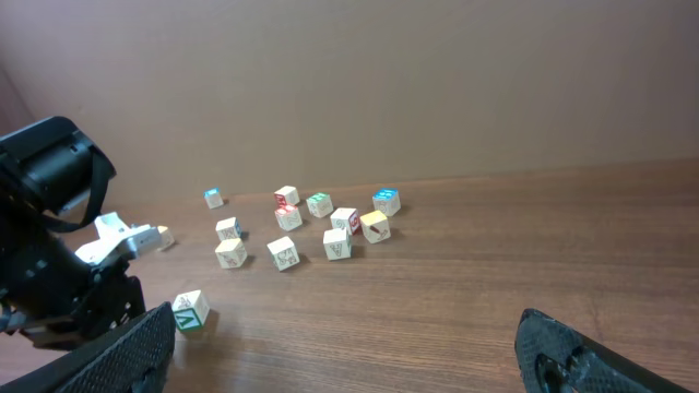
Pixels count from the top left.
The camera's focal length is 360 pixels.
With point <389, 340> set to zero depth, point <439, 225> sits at 15.4 centimeters.
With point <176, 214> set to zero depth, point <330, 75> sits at -14.9 centimeters.
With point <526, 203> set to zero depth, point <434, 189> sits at 10.1 centimeters.
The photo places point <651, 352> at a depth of 25.7 centimeters.
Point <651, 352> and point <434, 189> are 35.2 centimeters apart.
